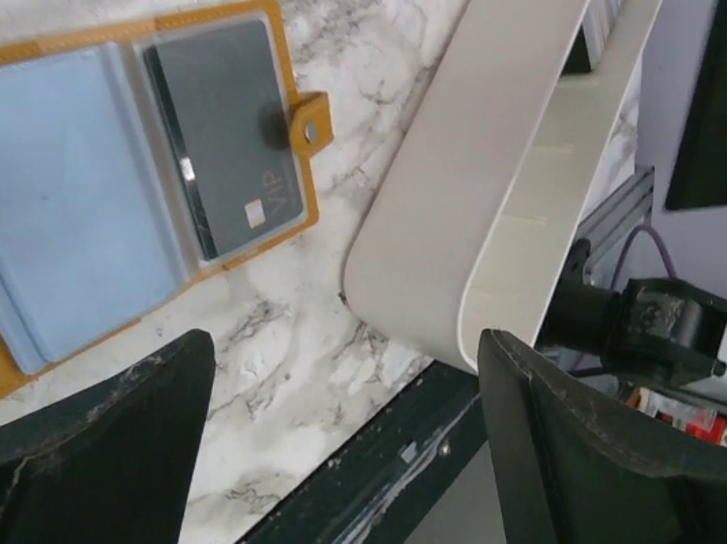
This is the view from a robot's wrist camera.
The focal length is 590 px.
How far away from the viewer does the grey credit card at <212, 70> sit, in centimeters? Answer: 22.5cm
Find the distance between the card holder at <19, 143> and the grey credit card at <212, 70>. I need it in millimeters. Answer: 75mm
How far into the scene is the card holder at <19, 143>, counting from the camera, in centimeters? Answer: 17.9cm
